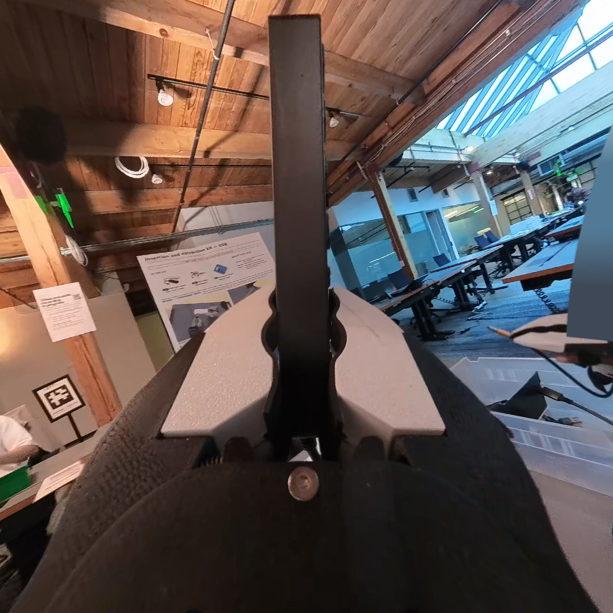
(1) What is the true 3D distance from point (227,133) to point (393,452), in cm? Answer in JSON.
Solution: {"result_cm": 403.0}
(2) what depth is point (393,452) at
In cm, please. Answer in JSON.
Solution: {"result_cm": 6.4}
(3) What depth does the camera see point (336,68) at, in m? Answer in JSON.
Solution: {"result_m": 2.730}
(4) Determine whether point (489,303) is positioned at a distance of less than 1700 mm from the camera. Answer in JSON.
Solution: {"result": false}
